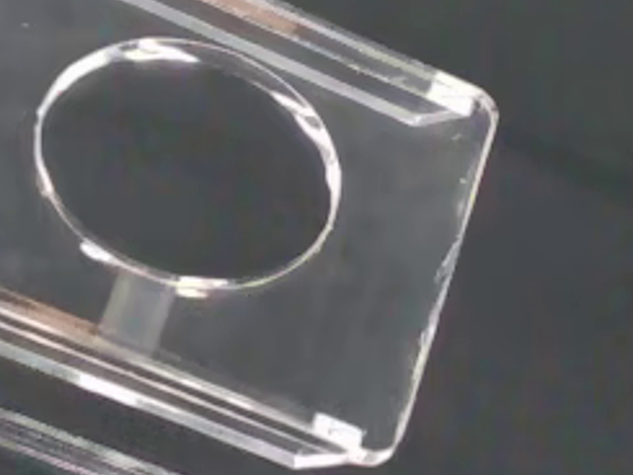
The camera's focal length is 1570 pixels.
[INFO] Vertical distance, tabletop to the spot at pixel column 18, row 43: 18.8cm
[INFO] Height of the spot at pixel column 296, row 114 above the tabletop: 18.9cm
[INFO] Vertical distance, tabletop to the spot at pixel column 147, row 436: 0.0cm
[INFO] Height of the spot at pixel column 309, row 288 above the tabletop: 18.7cm
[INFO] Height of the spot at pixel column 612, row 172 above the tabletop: 0.0cm
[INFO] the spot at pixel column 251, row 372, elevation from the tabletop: 18.6cm
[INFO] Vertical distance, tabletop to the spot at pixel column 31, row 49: 18.8cm
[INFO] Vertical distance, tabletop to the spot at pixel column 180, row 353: 18.6cm
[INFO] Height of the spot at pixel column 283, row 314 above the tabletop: 18.7cm
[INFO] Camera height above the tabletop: 37.3cm
